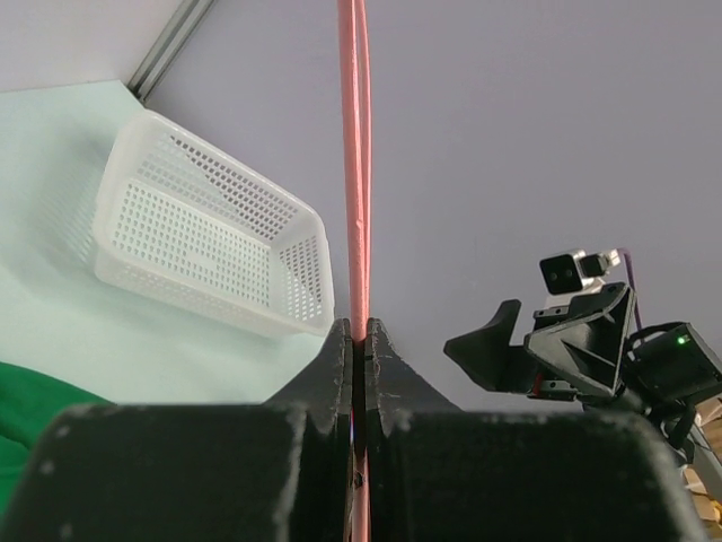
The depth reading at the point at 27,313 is 46cm.
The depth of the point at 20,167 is 54cm.
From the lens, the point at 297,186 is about 82cm away.
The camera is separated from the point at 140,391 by 51cm.
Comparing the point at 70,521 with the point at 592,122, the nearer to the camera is the point at 70,521.
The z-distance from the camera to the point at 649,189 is 67cm.
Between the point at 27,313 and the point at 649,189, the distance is 84cm.
